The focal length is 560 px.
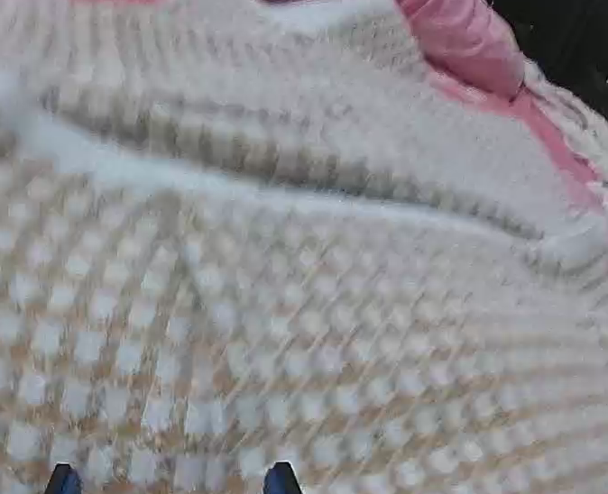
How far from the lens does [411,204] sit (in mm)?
253

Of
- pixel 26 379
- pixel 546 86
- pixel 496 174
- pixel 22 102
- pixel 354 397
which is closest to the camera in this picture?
pixel 26 379

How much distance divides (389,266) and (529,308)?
0.082 m

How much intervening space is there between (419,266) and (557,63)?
3.613ft

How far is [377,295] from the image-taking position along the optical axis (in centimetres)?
19.2

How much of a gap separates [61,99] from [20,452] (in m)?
0.139

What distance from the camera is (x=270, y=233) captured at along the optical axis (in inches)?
7.75

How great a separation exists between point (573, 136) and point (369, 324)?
0.782 metres

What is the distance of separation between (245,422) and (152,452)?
0.089 ft

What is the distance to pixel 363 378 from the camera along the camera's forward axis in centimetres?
16.1

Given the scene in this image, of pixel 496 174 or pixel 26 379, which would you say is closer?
pixel 26 379

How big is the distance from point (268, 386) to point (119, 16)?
0.216 meters

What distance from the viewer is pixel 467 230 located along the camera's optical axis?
0.259 metres

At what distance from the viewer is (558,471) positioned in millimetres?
172

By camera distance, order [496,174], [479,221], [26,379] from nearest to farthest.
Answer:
[26,379] → [479,221] → [496,174]

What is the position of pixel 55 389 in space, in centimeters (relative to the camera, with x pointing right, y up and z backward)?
(-5.8, -3.3, -11.8)

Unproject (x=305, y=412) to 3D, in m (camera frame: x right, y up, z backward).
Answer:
(0.001, -0.044, -0.146)

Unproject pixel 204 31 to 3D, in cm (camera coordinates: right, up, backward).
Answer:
(-5.2, 12.8, -30.7)

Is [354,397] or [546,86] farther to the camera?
[546,86]

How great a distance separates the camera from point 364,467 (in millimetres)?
143

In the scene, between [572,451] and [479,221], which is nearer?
[572,451]

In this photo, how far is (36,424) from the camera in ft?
0.360

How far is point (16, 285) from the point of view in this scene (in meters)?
0.132
